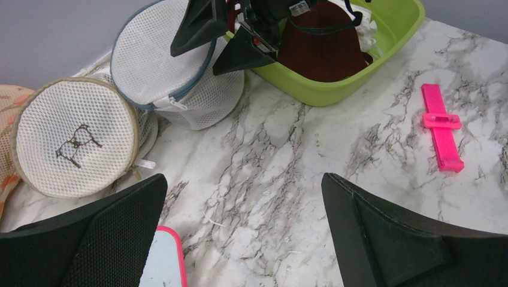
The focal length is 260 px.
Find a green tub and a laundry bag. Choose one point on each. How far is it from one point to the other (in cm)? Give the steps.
Green tub: pixel (335, 92), depth ≈ 36.5 cm
Laundry bag: pixel (162, 57), depth ≈ 35.2 cm
Difference across the image ≈ 24.4 cm
Depth difference = 36.5 − 35.2 = 1.3 cm
Straight-line distance = √(difference across the image² + depth difference²) = √(24.4² + 1.3²) = 24.4 cm
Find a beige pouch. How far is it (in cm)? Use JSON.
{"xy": [74, 137], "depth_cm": 33.4}
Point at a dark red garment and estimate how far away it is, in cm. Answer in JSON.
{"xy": [324, 54], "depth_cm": 42.4}
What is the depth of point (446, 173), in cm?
35.6
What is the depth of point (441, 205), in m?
0.335
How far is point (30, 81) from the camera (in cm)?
47.5
